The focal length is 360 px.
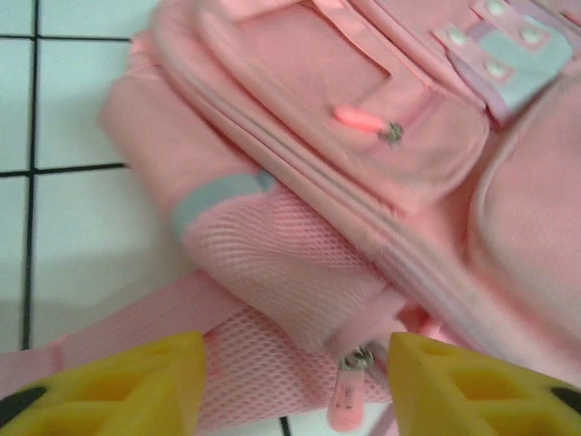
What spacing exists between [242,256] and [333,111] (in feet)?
0.30

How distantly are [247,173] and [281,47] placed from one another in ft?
0.29

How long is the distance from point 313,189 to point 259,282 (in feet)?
0.15

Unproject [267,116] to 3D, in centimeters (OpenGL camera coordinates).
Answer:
(-1.0, 4.7, -16.5)

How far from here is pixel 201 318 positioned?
14.3cm

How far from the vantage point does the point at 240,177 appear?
14.9cm

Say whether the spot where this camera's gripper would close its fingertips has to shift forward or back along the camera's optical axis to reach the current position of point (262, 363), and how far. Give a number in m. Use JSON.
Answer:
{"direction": "forward", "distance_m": 0.043}

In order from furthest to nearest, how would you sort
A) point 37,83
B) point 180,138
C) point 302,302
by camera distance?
point 37,83 → point 180,138 → point 302,302

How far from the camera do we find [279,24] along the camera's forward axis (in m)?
0.20

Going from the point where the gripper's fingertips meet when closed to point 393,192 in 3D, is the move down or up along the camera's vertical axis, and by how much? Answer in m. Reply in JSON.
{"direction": "up", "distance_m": 0.046}

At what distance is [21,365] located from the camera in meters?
0.14

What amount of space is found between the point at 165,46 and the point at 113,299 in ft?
0.40

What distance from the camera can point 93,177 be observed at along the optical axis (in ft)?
0.62

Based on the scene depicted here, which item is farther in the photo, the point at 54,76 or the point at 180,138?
the point at 54,76

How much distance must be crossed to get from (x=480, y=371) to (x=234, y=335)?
0.302 feet

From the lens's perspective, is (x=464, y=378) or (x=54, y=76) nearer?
(x=464, y=378)

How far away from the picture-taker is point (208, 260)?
5.29 inches

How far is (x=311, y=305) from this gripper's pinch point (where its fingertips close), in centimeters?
3.5

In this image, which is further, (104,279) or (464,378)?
(104,279)

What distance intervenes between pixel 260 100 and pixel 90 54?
0.442 feet

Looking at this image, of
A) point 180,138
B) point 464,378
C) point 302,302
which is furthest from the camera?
point 180,138

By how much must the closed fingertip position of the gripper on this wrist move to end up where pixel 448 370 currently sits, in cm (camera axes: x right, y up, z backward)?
(3.0, 0.4, 2.3)

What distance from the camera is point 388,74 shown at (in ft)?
0.68

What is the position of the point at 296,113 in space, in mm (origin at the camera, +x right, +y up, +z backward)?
(3, 48, -162)

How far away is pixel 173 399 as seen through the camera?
0.07m

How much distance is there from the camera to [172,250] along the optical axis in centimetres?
18.1

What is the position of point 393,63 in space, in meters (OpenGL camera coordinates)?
(0.062, 0.092, -0.210)
